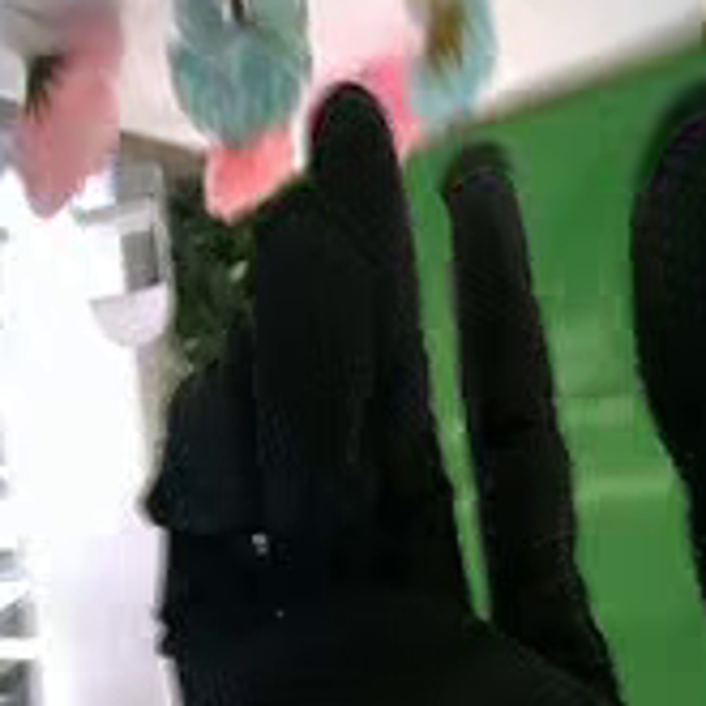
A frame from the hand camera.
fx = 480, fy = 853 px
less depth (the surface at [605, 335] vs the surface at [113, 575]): The surface at [605, 335]
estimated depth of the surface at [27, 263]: 3.2 m
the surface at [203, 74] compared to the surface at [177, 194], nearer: The surface at [203, 74]
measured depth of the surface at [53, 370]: 3.2 m
